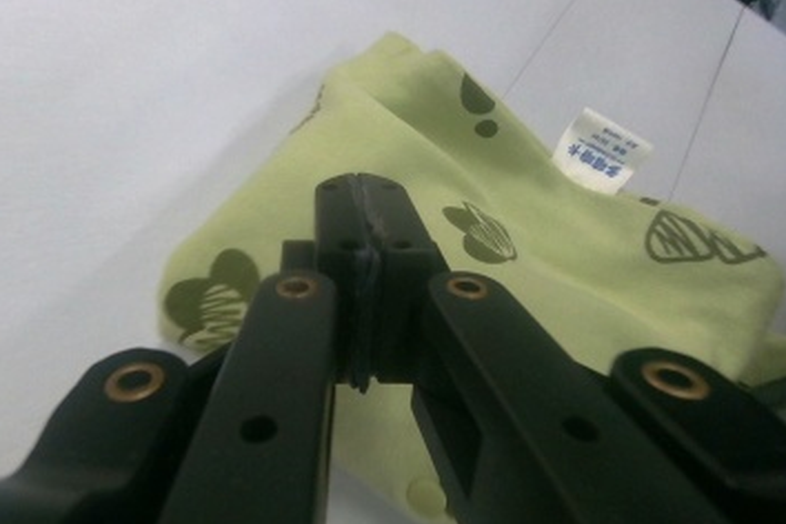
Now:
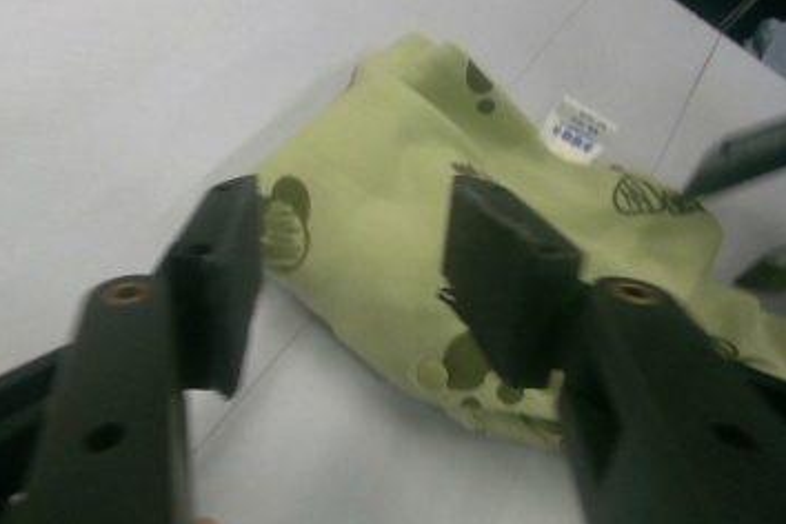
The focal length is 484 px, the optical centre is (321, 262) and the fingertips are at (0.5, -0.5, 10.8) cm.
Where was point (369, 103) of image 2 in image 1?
[337, 138]
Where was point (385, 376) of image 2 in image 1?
[380, 497]
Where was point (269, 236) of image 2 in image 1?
[209, 330]
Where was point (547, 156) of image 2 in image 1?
[562, 185]
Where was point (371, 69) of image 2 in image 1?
[342, 90]
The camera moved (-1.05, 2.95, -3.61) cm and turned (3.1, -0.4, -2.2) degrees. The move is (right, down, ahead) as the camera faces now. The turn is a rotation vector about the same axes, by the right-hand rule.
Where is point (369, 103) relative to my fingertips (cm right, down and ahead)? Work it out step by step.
Match in image 1: (337, 138)
Lens distortion: small
Corrected for the turn = (337, 138) rotated by (-3.1, 0.4, 2.2) degrees = (344, 166)
Shift in y = 166 - 103 = 63 px
Pixels from centre = 166 - 262 = -96 px
Depth = (focal length × move down - pixels from centre × move ahead) / shift = (484 × 2.95 - (-96) × (-3.61)) / 63 = (1427.8 - 346.56) / 63 = 1081.24 / 63 = 17.2 cm
Right of the camera = (x - centre x) × depth / focal length = (369 - 321) × 17.2 / 484 = 1.7 cm
Down from the camera = (y - centre y) × depth / focal length = (103 - 262) × 17.2 / 484 = -5.7 cm
Offset = (right, down, depth) - fingertips = (1.7, -5.7, 17.2) - (0.5, -0.5, 10.8) = (1.2, -5.2, 6.4) cm
Is that point where the fingertips would close? no
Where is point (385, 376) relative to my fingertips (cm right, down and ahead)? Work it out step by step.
Match in image 1: (380, 497)
Lens distortion: small
Corrected for the turn = (380, 497) rotated by (-3.1, 0.4, 2.2) degrees = (375, 533)
Shift in y = 533 - 376 = 157 px
Pixels from centre = 533 - 262 = 271 px
Depth = (focal length × move down - pixels from centre × move ahead) / shift = (484 × 2.95 - 271 × (-3.61)) / 157 = (1427.8 - (-978.31)) / 157 = 2406.11 / 157 = 15.3 cm
Right of the camera = (x - centre x) × depth / focal length = (385 - 321) × 15.3 / 484 = 2.0 cm
Down from the camera = (y - centre y) × depth / focal length = (376 - 262) × 15.3 / 484 = 3.6 cm
Offset = (right, down, depth) - fingertips = (2.0, 3.6, 15.3) - (0.5, -0.5, 10.8) = (1.5, 4.1, 4.5) cm
Is that point where the fingertips would close? no
